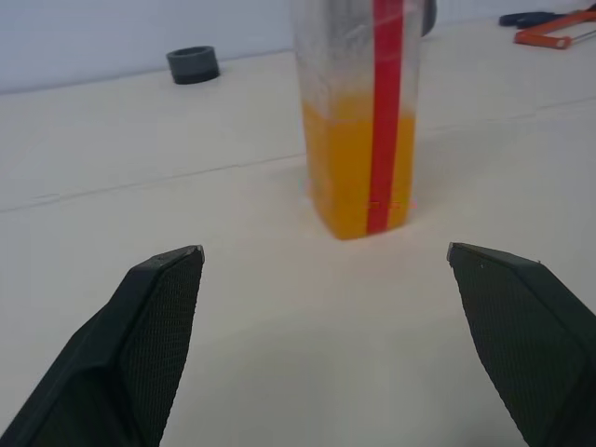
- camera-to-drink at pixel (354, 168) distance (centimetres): 17
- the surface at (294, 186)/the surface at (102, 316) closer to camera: surface at (102, 316)
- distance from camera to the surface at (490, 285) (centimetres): 8
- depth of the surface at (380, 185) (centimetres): 18
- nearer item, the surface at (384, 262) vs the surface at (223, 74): surface at (384, 262)
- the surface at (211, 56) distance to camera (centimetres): 46
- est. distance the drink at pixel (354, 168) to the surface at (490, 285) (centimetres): 10
